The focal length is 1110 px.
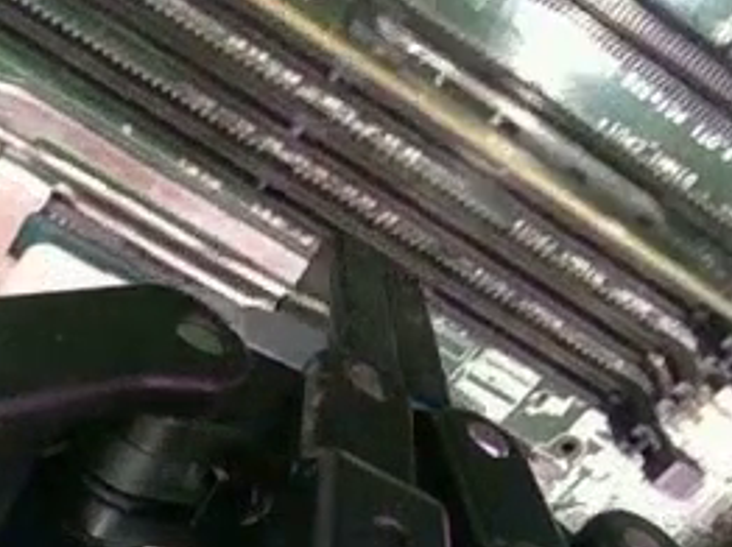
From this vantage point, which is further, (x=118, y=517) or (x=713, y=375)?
(x=713, y=375)

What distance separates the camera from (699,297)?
181 millimetres

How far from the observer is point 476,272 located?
18.4 centimetres

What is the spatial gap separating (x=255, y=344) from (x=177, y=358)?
2.4 centimetres

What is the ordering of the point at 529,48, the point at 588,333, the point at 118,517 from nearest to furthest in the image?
the point at 118,517 < the point at 529,48 < the point at 588,333

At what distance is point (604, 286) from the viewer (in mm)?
184

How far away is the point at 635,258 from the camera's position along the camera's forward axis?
17.7 centimetres

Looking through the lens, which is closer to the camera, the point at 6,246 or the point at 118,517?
the point at 118,517

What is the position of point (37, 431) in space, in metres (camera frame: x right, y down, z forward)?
(-0.028, 0.013, 0.092)

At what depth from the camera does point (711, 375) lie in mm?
180

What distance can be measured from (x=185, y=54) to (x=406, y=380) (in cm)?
6.5

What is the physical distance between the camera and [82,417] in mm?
95

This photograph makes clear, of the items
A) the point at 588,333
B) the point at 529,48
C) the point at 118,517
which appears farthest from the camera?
the point at 588,333

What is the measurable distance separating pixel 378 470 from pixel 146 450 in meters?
0.02

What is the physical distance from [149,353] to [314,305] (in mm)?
47

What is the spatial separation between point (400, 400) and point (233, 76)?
67 millimetres

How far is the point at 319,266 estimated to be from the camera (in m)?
0.15

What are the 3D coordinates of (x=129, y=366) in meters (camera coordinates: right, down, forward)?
(-0.022, 0.009, 0.100)

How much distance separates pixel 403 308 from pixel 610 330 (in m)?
0.05

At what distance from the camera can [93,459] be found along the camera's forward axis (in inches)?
4.06

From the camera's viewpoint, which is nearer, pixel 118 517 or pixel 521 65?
pixel 118 517

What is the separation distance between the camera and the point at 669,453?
179mm

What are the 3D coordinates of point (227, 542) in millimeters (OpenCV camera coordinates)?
(-14, 27, 108)
